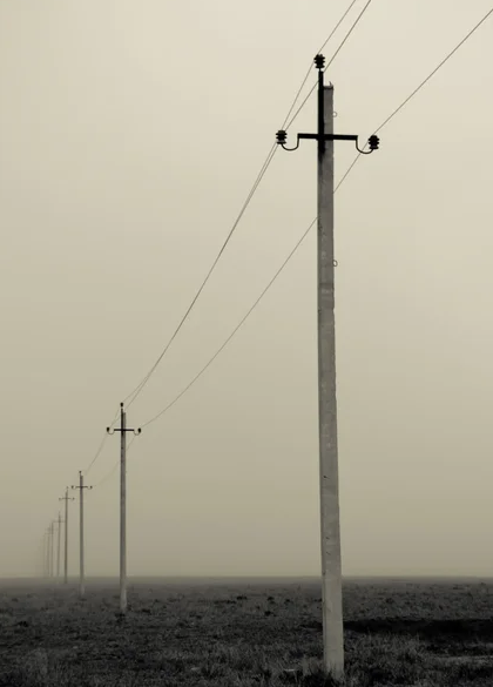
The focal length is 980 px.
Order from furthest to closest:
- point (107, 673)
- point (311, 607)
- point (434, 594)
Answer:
1. point (434, 594)
2. point (311, 607)
3. point (107, 673)

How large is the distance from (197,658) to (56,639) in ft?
30.0

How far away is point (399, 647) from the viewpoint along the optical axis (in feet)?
75.0

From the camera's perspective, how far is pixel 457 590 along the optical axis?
7056 centimetres

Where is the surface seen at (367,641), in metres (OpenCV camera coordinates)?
(3.05, 7.49, 24.53)

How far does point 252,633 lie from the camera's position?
29.3m

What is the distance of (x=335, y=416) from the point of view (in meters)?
17.1

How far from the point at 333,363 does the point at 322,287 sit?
1389 mm

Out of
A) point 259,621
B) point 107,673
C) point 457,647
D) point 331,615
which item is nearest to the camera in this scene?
point 331,615

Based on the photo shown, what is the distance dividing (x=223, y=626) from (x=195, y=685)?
15713mm

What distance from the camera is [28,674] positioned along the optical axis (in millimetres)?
19665

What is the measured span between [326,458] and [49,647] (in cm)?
1369

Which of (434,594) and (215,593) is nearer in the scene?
(434,594)

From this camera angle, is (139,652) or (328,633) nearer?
(328,633)

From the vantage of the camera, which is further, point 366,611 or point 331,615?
point 366,611

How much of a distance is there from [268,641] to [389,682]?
975 cm

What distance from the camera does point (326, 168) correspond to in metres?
18.2

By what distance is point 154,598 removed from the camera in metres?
62.9

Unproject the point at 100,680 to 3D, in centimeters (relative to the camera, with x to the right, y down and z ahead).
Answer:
(-274, 632, 1832)

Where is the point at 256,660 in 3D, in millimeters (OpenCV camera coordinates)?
(210, 6681, 20590)

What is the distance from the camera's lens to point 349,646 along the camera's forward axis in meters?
23.6

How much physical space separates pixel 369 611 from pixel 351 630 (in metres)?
11.6

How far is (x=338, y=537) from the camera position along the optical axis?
54.8 feet
